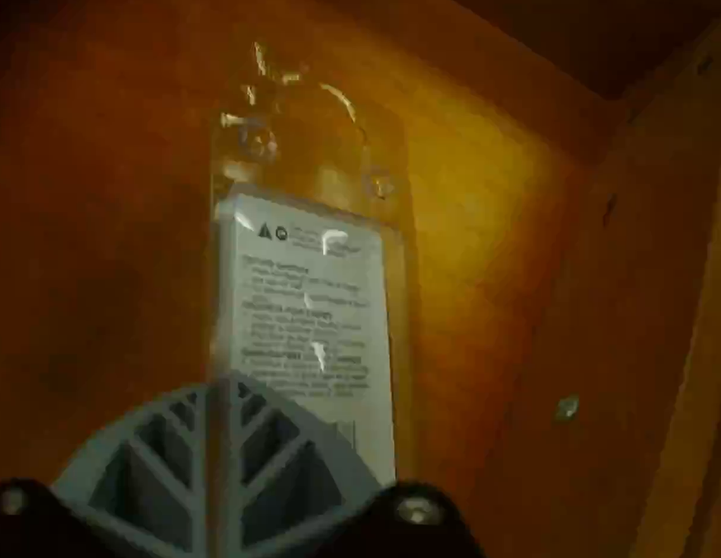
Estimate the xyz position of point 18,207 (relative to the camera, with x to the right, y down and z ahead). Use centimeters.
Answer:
(-11.1, -2.2, 16.9)

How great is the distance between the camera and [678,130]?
8.31 inches

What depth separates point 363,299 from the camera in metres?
0.146

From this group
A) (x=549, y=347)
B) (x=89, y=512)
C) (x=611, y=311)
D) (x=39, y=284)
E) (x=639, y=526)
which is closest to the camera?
(x=89, y=512)

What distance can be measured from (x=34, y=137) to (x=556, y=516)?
0.198 m

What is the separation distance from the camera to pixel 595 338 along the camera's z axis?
0.191 m

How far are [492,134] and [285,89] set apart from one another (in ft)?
0.291

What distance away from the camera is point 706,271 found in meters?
0.161

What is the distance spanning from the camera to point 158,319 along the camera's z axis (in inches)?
7.01

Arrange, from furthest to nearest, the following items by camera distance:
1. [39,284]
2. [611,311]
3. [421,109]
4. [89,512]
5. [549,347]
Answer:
[421,109], [549,347], [611,311], [39,284], [89,512]

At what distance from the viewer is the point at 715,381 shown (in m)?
0.150

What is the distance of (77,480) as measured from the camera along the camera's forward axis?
80 mm

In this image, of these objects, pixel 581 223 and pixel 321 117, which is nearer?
pixel 321 117

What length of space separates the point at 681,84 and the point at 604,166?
44mm

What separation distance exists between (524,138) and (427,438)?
0.133m

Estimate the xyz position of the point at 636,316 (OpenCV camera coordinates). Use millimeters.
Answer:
(81, 11, 179)

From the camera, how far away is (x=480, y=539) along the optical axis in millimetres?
184

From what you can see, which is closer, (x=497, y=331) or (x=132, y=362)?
(x=132, y=362)

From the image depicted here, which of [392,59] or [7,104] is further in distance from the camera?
[392,59]

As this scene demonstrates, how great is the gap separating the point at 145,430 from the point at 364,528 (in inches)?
1.65

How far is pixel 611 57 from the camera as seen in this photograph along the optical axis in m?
0.258

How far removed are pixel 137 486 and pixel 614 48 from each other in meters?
0.257

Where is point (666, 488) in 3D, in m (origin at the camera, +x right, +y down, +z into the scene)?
(0.070, 0.047, 0.137)
